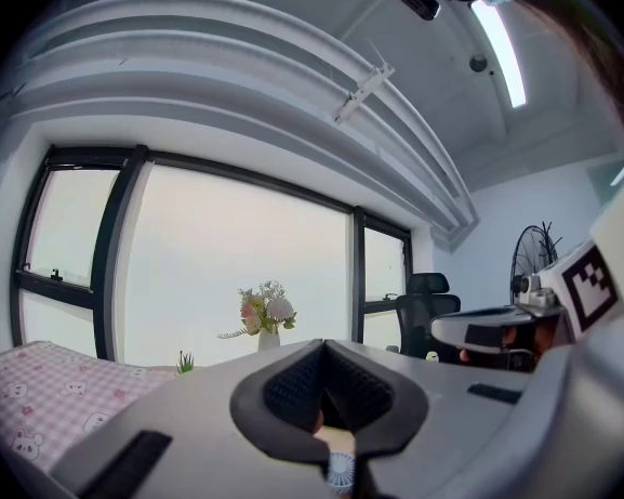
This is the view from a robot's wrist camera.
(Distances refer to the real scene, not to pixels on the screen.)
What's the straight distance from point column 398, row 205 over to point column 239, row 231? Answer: 1.318 metres
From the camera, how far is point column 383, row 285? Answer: 1.551 metres
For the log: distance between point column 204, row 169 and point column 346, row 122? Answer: 0.925 metres
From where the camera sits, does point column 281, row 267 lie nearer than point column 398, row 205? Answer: yep
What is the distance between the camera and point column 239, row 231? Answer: 1.003 metres
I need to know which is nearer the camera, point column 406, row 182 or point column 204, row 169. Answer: point column 204, row 169
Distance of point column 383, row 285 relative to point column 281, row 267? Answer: 1.070 metres
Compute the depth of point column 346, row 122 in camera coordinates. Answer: 0.844 metres
